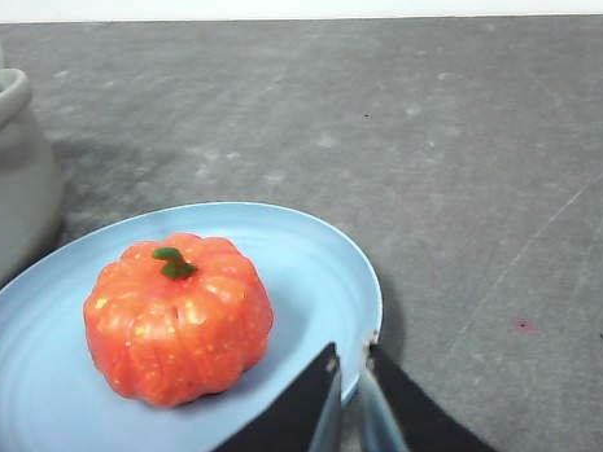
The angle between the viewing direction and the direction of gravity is 56 deg.
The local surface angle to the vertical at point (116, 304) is 76 deg.
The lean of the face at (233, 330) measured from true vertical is 9 deg.
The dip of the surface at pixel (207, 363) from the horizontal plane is 84 deg.
